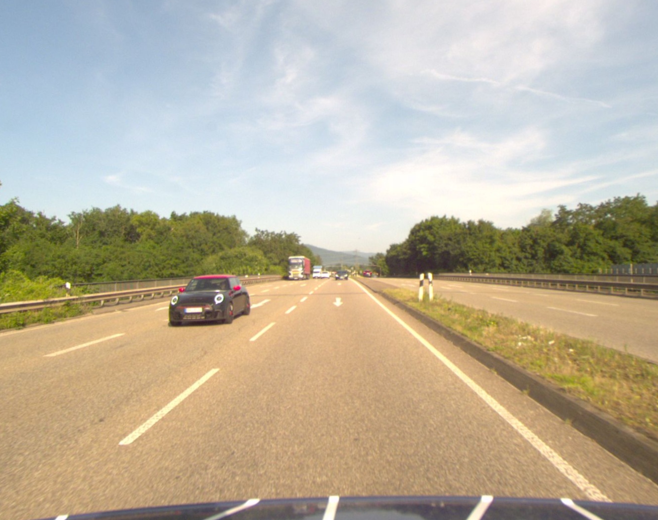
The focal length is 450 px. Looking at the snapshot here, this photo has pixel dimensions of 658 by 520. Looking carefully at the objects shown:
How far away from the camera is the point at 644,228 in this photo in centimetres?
6913

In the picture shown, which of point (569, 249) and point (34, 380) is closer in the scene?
point (34, 380)

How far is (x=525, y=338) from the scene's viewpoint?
8.34 metres

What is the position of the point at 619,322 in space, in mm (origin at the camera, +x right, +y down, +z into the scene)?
(7984, 1736, 12274)

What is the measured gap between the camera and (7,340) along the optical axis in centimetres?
1217

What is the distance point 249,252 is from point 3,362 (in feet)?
233

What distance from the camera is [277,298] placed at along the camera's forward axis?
2472 centimetres

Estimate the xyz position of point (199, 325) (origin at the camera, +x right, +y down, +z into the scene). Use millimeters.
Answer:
(-3954, 2034, 13905)

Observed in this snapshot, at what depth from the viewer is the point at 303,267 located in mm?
74557

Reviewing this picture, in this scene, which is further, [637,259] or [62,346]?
[637,259]

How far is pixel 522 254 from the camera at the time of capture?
7264 cm

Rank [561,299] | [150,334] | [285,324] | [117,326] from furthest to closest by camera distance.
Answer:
[561,299] → [117,326] → [285,324] → [150,334]

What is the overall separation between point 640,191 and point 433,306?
269 feet

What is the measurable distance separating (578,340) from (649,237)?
254 ft

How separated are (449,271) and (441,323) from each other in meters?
62.4

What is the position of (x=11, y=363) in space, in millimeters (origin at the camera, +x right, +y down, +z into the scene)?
(-6196, 2036, 8897)

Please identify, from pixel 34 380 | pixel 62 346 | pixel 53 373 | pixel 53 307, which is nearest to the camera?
pixel 34 380

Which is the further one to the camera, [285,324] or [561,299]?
[561,299]

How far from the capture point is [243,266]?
76.5 m

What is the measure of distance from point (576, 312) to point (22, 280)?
19.2 metres

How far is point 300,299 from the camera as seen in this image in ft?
77.3

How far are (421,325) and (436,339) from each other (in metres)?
2.21

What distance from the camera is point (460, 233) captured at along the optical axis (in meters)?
76.0
